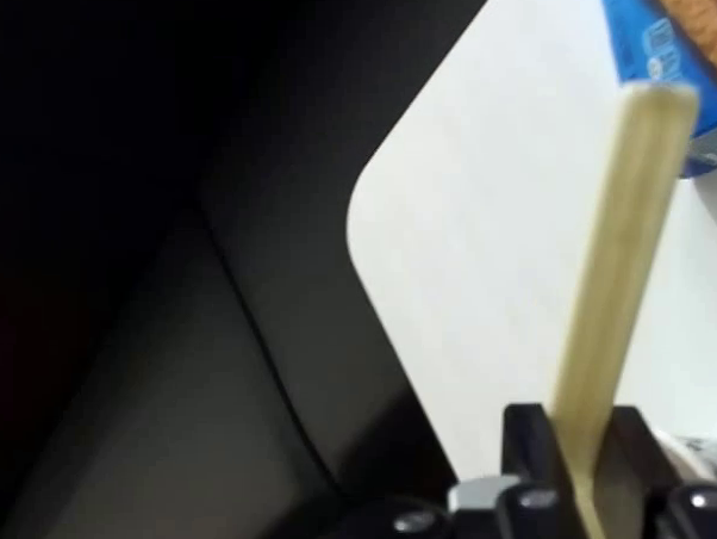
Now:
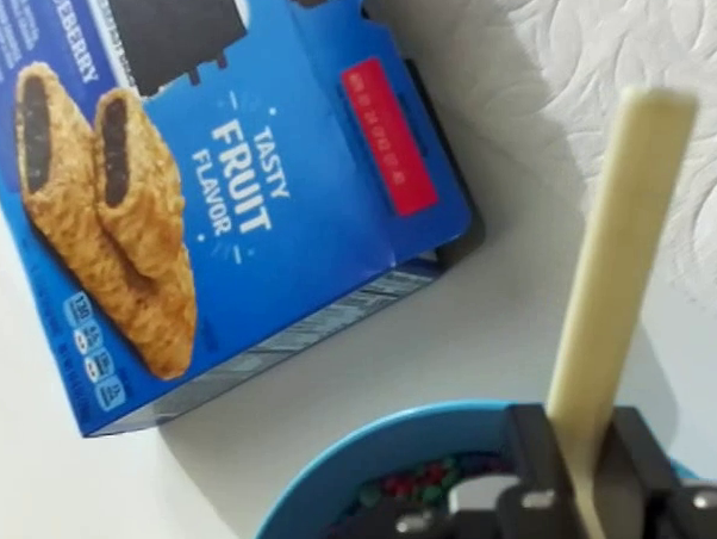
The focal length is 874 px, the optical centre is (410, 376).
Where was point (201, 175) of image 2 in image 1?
out of view
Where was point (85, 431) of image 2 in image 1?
hidden
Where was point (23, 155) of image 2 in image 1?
out of view
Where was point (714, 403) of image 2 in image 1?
out of view
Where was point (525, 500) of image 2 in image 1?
on the gripper
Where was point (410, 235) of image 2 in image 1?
out of view
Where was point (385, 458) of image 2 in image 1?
out of view
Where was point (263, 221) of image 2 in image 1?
out of view
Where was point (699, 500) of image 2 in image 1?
on the gripper
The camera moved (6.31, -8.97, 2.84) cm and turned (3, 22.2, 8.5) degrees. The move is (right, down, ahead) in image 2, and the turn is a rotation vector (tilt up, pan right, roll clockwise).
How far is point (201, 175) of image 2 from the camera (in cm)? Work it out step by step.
Same point in image 1: out of view, so can't triangulate
Depth ≈ 29.5 cm
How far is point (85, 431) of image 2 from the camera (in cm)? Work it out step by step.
Same point in image 1: hidden, so can't triangulate
Depth ≈ 32.3 cm
